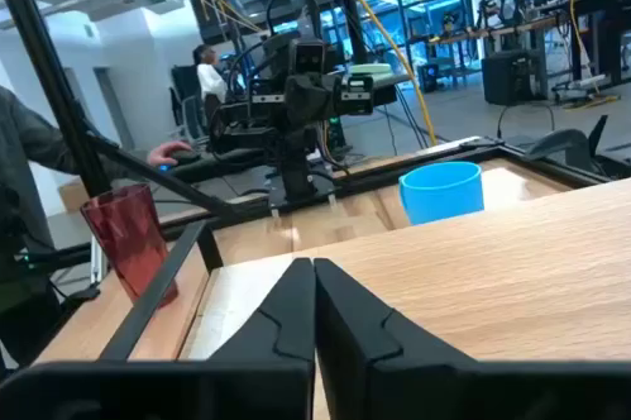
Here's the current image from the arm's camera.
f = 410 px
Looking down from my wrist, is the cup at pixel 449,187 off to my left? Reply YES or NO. NO
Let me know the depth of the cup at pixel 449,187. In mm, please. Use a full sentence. The image puts the cup at pixel 449,187 at a depth of 439 mm.
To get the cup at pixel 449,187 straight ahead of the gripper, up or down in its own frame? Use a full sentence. In the gripper's own frame, the vertical direction toward the cup at pixel 449,187 is down.
